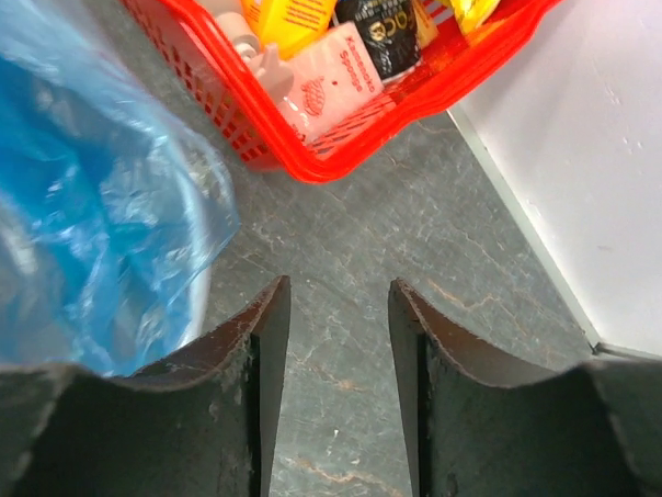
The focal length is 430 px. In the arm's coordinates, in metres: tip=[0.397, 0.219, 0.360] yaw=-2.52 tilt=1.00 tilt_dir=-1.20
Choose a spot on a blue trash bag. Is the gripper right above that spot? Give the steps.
Blue trash bag: pixel (116, 211)
Spot straight below the gripper: (223, 272)
Offset right in the image ~ -0.079 m
Offset up in the image ~ 0.033 m
Image right, in the arm's axes = (cos(yaw), sin(yaw)) = (cos(-2.52), sin(-2.52)) = (-0.813, -0.582)
Image up, in the arm's axes = (-sin(yaw), cos(yaw)) = (0.582, -0.813)
Move = offset right * image right + offset up * image up = -0.079 * (-0.813, -0.582) + 0.033 * (0.582, -0.813) = (0.083, 0.019) m
Goal = tip + move = (0.397, 0.219) + (0.083, 0.019) = (0.480, 0.238) m
Distance to move = sqrt(0.083**2 + 0.019**2) = 0.085 m
Lined up (within 0.02 m)? 0.085 >= 0.02, so no
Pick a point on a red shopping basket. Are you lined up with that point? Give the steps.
Red shopping basket: pixel (172, 8)
Spot straight below the gripper: (223, 272)
Offset right in the image ~ -0.057 m
Offset up in the image ~ 0.144 m
Image right, in the arm's axes = (cos(yaw), sin(yaw)) = (cos(-2.52), sin(-2.52)) = (-0.813, -0.582)
Image up, in the arm's axes = (-sin(yaw), cos(yaw)) = (0.582, -0.813)
Move = offset right * image right + offset up * image up = -0.057 * (-0.813, -0.582) + 0.144 * (0.582, -0.813) = (0.130, -0.084) m
Goal = tip + move = (0.397, 0.219) + (0.130, -0.084) = (0.527, 0.135) m
Distance to move = sqrt(0.130**2 + (-0.084)**2) = 0.155 m
Lined up (within 0.02 m)? 0.155 >= 0.02, so no
